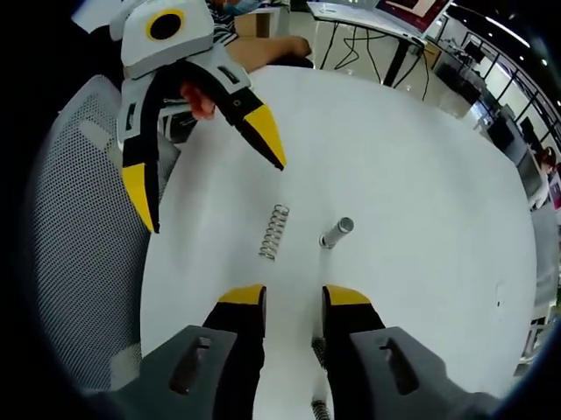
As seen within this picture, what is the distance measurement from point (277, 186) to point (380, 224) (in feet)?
0.404

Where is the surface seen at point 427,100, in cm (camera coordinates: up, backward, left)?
(110.5, -126.5, -143.8)

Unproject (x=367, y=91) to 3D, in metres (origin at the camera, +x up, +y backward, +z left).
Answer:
(0.236, -0.300, -0.163)

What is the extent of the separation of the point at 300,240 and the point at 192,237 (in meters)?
0.112

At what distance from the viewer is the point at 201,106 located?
5.85 inches

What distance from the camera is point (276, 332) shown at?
0.468 feet

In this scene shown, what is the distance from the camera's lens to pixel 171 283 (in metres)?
0.154

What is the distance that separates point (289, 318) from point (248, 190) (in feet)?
0.455

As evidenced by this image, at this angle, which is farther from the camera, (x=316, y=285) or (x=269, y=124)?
(x=316, y=285)

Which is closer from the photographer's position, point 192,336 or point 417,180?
point 192,336

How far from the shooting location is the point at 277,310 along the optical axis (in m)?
0.152

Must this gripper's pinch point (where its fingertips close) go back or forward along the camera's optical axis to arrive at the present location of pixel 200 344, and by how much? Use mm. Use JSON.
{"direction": "back", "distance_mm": 74}

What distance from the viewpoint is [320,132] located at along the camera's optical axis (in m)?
0.239

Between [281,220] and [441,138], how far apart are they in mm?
371

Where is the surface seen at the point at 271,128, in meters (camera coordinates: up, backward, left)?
(0.056, -0.122, 0.012)

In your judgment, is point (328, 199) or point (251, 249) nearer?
point (251, 249)

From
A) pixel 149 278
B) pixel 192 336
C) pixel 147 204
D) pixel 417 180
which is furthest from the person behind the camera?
pixel 417 180

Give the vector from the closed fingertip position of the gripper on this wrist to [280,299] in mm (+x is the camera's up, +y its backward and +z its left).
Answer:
(-24, -31, 11)

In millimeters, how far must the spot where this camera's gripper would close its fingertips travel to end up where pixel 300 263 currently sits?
46

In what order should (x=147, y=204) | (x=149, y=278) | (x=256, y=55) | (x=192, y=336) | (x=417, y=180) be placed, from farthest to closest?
1. (x=256, y=55)
2. (x=417, y=180)
3. (x=149, y=278)
4. (x=147, y=204)
5. (x=192, y=336)

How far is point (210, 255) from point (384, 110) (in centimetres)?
35.8

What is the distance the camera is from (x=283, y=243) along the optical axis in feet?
0.583

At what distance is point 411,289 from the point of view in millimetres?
160

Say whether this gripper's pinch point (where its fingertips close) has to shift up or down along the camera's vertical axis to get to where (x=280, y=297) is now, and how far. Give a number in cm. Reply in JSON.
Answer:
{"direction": "down", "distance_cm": 2.1}

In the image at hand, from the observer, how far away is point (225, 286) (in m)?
0.158

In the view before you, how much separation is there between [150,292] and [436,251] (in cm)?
34.7

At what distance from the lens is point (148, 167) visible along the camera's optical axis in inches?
3.66
